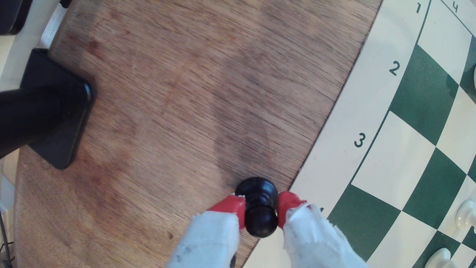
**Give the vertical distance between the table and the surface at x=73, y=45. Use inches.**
approximately 0.0 in

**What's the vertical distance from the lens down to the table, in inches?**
approximately 4.8 in

